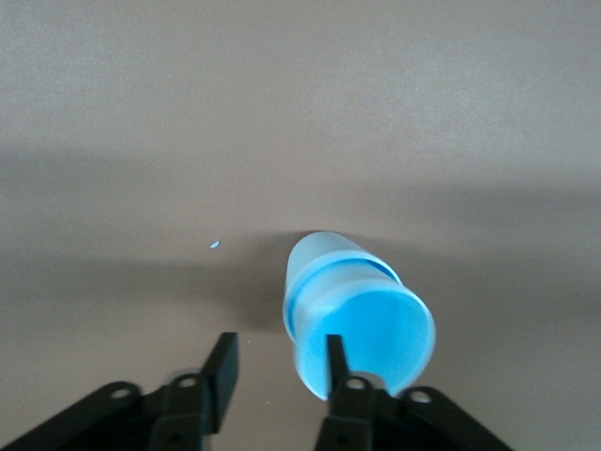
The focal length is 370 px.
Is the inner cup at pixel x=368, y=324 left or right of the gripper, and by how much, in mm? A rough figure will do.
right 48
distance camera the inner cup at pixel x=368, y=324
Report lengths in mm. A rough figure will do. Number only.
213
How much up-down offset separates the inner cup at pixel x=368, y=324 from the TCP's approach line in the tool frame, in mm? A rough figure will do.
up 2
